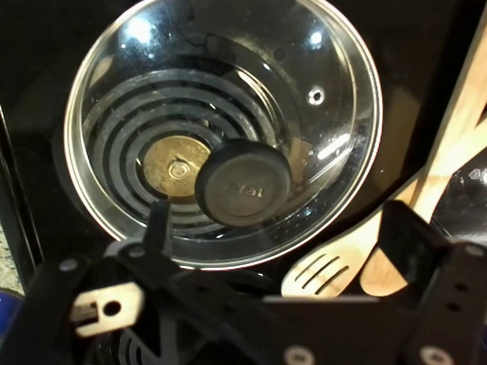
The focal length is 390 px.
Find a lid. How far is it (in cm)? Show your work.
Position in the image: (220, 64)
Edge pixels: (64, 127), (380, 127)
Apparent size = 380 - 64 = 316 px
Physical size: about 20.4 cm
Distance = focal length * physical size / apparent size = 390 * 20.4 / 316 = 25.2 cm
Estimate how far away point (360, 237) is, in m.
0.341
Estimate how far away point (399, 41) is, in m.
0.260
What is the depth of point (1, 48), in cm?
24.1
